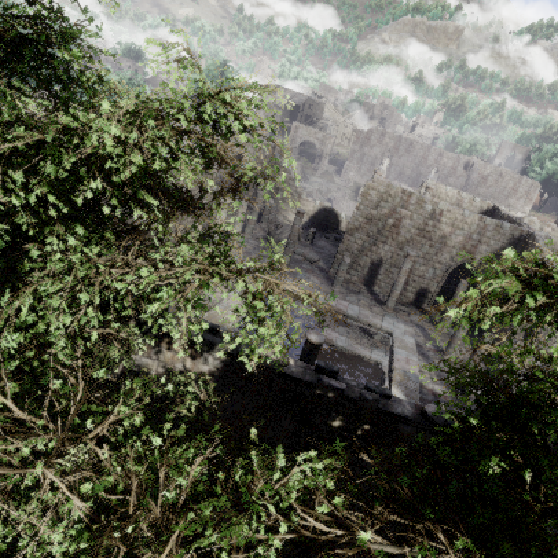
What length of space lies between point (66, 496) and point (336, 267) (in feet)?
84.0

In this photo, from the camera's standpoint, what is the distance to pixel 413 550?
3.86 meters

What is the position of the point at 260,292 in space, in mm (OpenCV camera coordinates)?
(-257, 193, 6687)

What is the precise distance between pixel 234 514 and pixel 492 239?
2691 centimetres

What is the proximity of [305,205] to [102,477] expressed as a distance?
116 ft

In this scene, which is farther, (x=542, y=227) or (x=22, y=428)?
(x=542, y=227)

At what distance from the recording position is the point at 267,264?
727 centimetres

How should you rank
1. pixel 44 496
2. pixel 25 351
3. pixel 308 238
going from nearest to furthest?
pixel 44 496 < pixel 25 351 < pixel 308 238

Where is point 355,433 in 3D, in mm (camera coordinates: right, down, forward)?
(1810, 3602, 10131)

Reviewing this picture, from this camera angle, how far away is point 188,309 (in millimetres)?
6302

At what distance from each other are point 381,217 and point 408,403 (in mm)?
19092

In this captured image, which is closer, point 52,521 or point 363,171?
point 52,521

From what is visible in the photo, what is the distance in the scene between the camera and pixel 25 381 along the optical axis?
5.50 m

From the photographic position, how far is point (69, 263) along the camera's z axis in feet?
22.7

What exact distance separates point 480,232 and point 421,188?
9947mm

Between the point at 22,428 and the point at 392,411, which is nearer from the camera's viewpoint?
the point at 22,428

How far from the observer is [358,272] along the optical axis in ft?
96.3

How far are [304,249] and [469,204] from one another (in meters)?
14.5

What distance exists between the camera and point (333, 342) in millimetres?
21659

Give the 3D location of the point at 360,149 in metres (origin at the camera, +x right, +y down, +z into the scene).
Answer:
(14.13, -22.12, 74.12)

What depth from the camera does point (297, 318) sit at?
22952 mm

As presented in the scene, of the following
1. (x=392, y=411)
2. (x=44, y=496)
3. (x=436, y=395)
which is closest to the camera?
(x=44, y=496)

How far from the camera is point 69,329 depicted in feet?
20.1
